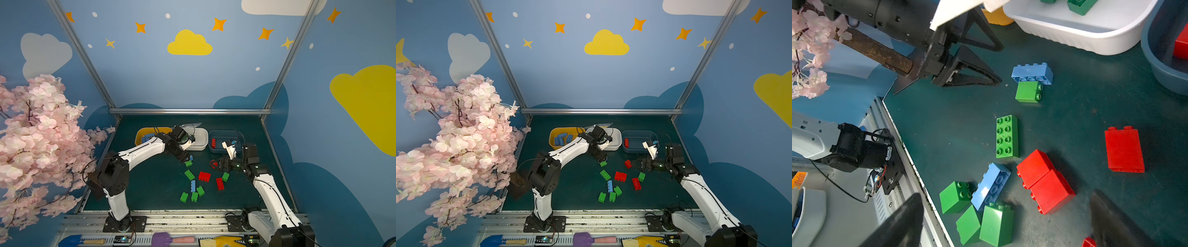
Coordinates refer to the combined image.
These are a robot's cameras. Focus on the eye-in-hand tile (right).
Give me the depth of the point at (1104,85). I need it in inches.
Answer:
9.9 in
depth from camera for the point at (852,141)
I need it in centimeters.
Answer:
45.7 cm
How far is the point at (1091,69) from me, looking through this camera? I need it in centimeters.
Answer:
26.7 cm
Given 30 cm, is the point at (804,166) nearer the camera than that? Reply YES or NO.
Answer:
NO
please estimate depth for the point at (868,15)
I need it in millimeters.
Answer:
193 mm
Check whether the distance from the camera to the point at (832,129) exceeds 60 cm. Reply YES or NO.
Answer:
NO
